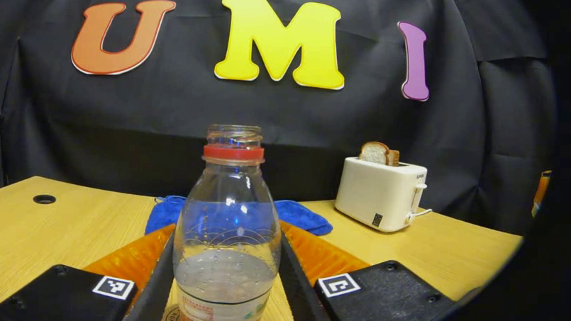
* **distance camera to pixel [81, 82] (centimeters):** 36
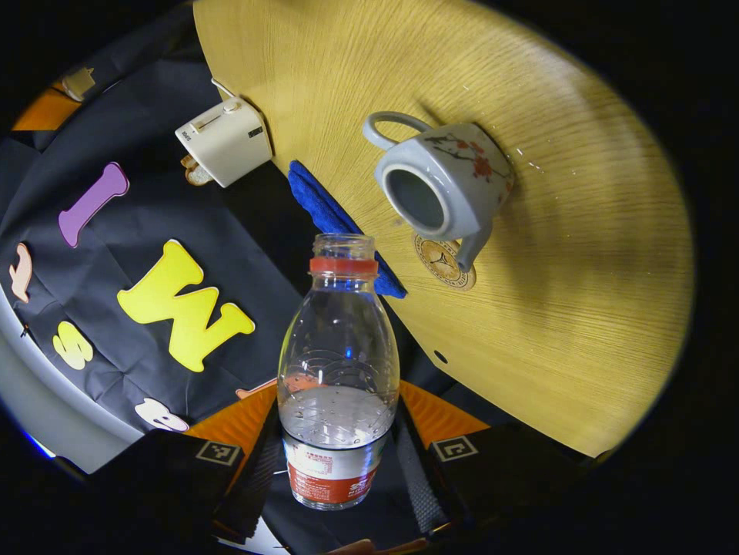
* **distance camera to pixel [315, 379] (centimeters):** 9
